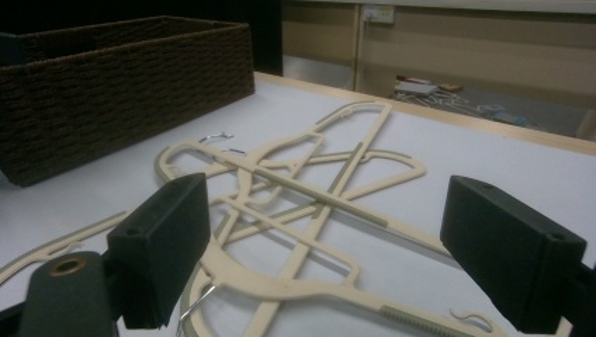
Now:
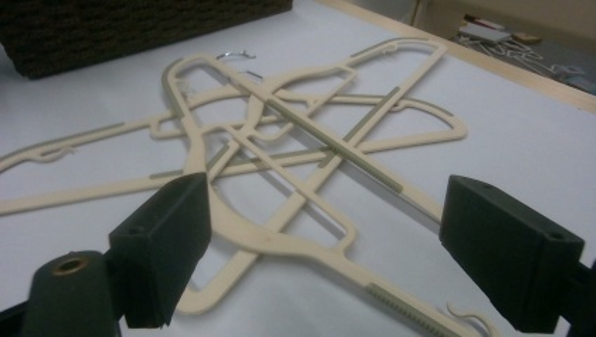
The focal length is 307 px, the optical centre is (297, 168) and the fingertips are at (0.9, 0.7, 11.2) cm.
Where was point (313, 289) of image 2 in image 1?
[335, 323]
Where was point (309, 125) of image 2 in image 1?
[296, 185]
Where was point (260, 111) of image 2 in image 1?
[250, 181]
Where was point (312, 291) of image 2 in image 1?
[335, 325]
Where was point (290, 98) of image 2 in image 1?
[273, 166]
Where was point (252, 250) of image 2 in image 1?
[273, 299]
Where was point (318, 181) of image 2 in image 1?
[315, 230]
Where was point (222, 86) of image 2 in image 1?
[210, 165]
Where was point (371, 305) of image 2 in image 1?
[388, 326]
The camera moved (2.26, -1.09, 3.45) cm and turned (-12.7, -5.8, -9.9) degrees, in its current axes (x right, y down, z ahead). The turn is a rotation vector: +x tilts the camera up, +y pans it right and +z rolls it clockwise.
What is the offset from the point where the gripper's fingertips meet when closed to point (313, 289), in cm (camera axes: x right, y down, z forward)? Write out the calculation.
In image 1: (335, 323)
Lens distortion: small
Corrected for the turn = (335, 323) rotated by (12.7, 5.8, 9.9) degrees = (343, 253)
Shift in y = 253 − 289 = -36 px
Pixels from centre = 253 − 168 = 85 px
Depth = (focal length × move down − pixels from centre × move ahead) ÷ shift = (307 × (-1.09) − 85 × 3.45) ÷ (-36) = (-334.63 − 293.25) ÷ (-36) = -627.88 ÷ (-36) = 17.4 cm
Right of the camera = (x − centre x) × depth ÷ focal length = (313 − 297) × 17.4 ÷ 307 = 0.9 cm
Down from the camera = (y − centre y) × depth ÷ focal length = (289 − 168) × 17.4 ÷ 307 = 6.9 cm
From the fingertips = (right, down, depth) − fingertips = (0.9, 6.9, 17.4) − (0.9, 0.7, 11.2) = (0.0, 6.2, 6.2) cm
Would closing now pinch that exact spot? no
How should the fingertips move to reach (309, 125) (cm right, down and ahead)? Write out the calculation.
In image 1: (296, 185)
Lens distortion: small
Corrected for the turn = (296, 185) rotated by (12.7, 5.8, 9.9) degrees = (330, 119)
Shift in x = 330 − 309 = 21 px
Pixels from centre = 330 − 297 = 33 px
Depth = (focal length × move right − pixels from centre × move ahead) ÷ shift = (307 × 2.26 − 33 × 3.45) ÷ 21 = (693.82 − 113.85) ÷ 21 = 579.97 ÷ 21 = 27.6 cm
Right of the camera = (x − centre x) × depth ÷ focal length = (309 − 297) × 27.6 ÷ 307 = 1.1 cm
Down from the camera = (y − centre y) × depth ÷ focal length = (125 − 168) × 27.6 ÷ 307 = -3.9 cm
From the fingertips = (right, down, depth) − fingertips = (1.1, -3.9, 27.6) − (0.9, 0.7, 11.2) = (0.2, -4.6, 16.4) cm
Would closing now pinch that exact spot? no
